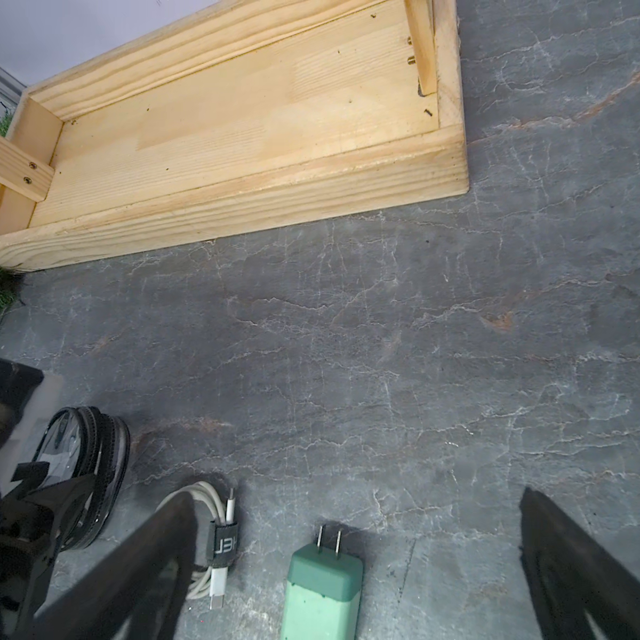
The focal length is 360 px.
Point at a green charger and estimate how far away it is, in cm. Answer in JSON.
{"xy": [326, 574], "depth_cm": 21.2}
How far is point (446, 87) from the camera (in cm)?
25.0
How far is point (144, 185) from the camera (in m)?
0.41
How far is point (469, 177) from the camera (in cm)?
28.1
